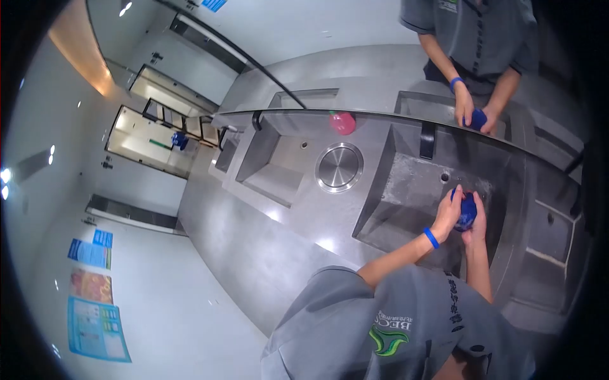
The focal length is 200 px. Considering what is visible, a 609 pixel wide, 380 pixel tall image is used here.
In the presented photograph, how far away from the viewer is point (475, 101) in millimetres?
406

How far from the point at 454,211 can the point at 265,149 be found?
3.582 ft

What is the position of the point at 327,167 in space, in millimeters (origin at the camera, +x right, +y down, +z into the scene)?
(104, -82, 756)

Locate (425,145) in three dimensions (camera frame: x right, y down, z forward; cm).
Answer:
(34.2, -11.6, 44.7)

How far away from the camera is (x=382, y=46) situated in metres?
1.657

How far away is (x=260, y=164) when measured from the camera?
1220mm

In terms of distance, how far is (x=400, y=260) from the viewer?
0.337 metres

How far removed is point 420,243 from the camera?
0.337m

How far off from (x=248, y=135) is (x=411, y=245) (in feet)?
3.571

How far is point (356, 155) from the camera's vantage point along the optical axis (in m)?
0.684

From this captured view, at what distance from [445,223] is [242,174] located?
1056 mm

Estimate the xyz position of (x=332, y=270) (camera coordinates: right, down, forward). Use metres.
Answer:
(0.056, 0.147, 0.322)

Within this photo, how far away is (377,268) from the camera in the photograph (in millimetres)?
345

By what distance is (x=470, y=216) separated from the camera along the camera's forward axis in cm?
31.1

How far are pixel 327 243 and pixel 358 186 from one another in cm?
23.8

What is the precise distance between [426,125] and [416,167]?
0.325 meters

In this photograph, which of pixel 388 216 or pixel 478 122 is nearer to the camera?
pixel 478 122

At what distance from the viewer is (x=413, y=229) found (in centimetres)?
62.7

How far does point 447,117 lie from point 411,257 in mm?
613
